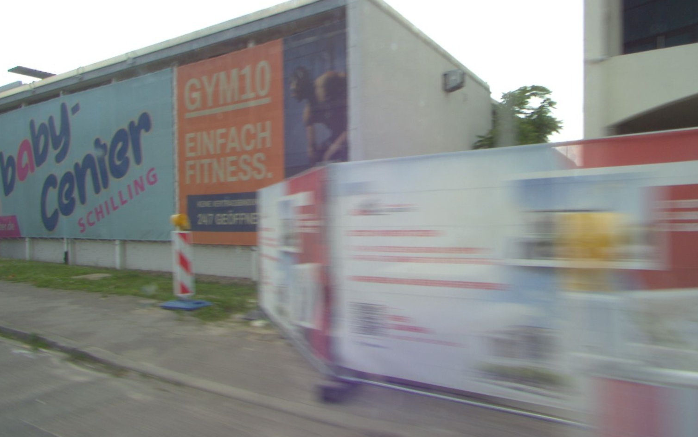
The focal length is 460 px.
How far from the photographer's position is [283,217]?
572cm

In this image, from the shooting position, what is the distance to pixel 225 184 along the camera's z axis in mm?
15270

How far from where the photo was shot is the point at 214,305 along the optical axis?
766cm

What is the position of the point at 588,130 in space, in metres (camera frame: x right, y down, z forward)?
(4.83, -1.70, 8.89)

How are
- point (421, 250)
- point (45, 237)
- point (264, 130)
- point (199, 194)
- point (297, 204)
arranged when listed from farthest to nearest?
point (45, 237) → point (199, 194) → point (264, 130) → point (297, 204) → point (421, 250)

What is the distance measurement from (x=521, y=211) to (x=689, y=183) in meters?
0.97

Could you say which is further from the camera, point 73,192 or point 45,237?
point 45,237

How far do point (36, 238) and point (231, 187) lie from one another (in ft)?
45.8

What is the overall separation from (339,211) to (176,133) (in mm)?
14339

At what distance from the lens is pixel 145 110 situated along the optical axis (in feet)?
57.7

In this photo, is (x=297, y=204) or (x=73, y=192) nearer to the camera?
(x=297, y=204)

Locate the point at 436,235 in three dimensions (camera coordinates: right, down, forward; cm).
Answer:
(67, 12, 346)

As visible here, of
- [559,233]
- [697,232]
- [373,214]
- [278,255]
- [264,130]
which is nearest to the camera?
[697,232]

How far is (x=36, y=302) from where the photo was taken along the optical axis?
8469mm

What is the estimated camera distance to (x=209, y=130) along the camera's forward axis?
51.4 feet

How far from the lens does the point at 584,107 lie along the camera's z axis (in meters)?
8.93

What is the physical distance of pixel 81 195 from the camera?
20075 mm

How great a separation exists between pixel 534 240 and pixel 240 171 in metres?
12.8

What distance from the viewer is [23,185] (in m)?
23.0

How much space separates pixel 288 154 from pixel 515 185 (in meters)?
11.2

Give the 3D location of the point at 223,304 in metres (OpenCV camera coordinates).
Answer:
(-2.09, 1.40, 7.82)

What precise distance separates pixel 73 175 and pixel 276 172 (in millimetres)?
11531

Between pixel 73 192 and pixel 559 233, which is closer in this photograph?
pixel 559 233
